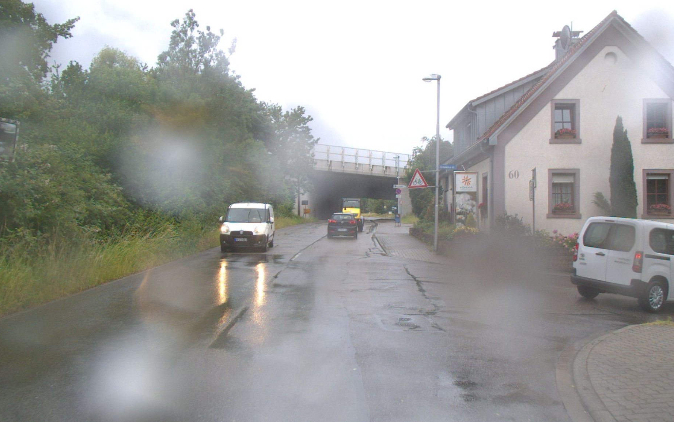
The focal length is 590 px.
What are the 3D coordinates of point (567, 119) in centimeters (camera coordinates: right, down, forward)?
(1013, -383, 2571)

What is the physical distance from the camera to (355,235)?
33.2 metres

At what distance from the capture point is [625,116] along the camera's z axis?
23.0 metres

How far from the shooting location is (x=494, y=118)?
87.9 feet

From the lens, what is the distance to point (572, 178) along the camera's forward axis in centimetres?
2282

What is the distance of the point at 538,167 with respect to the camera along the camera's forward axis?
2318cm

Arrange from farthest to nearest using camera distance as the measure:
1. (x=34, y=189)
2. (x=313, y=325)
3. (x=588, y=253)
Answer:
(x=588, y=253), (x=34, y=189), (x=313, y=325)

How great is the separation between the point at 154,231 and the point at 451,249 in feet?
35.0

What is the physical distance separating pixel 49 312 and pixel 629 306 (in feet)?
35.9

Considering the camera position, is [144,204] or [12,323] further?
[144,204]

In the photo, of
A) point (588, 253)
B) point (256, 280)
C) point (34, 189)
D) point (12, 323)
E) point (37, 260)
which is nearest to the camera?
point (12, 323)

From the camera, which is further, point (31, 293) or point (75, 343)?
point (75, 343)

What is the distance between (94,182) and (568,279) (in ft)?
39.3

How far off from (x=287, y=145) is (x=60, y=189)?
63600 millimetres

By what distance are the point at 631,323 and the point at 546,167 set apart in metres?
14.7

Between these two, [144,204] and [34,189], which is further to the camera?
[144,204]

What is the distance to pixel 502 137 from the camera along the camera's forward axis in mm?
23239

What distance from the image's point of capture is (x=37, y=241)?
33.7ft

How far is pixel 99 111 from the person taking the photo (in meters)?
23.5

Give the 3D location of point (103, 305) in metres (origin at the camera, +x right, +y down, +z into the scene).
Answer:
(-4.93, 1.90, 12.57)

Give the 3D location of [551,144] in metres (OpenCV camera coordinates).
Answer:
(8.44, -2.49, 23.14)

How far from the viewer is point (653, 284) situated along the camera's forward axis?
1169 cm

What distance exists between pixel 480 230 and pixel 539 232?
3464mm
